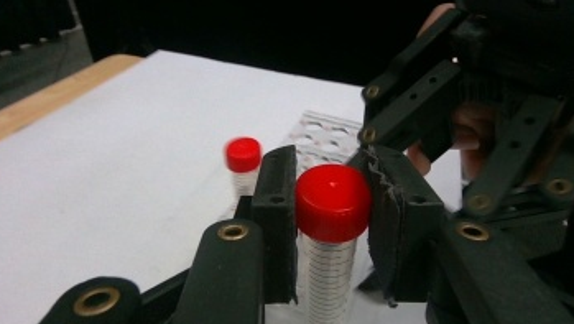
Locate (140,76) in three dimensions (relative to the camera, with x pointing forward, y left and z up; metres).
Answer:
(0.549, 0.222, 0.130)

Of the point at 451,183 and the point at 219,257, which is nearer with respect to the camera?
the point at 219,257

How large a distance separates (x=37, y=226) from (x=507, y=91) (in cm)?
36.4

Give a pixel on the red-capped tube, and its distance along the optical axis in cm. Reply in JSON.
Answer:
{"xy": [331, 206], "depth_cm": 8.4}

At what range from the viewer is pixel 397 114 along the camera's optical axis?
151 millimetres

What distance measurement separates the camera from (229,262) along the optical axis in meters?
0.062

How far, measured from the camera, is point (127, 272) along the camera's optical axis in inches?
11.13

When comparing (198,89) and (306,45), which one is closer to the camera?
(198,89)

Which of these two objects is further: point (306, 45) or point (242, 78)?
point (306, 45)

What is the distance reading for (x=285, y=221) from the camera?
7.5cm

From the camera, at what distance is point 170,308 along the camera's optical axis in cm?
6.9

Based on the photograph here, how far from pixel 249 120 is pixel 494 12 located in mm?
349

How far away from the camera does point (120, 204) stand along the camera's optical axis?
1.114ft

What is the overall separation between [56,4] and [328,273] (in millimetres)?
2729

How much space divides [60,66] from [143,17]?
1006 mm

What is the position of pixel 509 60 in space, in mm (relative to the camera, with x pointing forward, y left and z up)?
(133, -85, 39)

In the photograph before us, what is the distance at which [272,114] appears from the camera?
1.550 ft

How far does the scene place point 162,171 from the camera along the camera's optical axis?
0.378m
